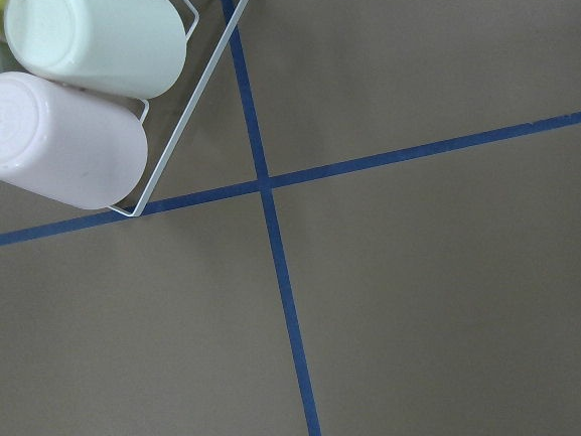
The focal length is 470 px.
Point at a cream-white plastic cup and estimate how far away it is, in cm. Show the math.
Position in the image: (73, 148)
Endpoints: (47, 196), (81, 93)
Span in the image = √((81 - 47)² + (196 - 93)²) = 108 px
Actual span ≈ 6.4 cm
Distance = focal length · actual span / span in the image = 470 · 6.4 / 108 = 27.9 cm
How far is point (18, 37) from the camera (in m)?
0.253
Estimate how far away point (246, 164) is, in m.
0.405
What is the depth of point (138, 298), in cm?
40.0
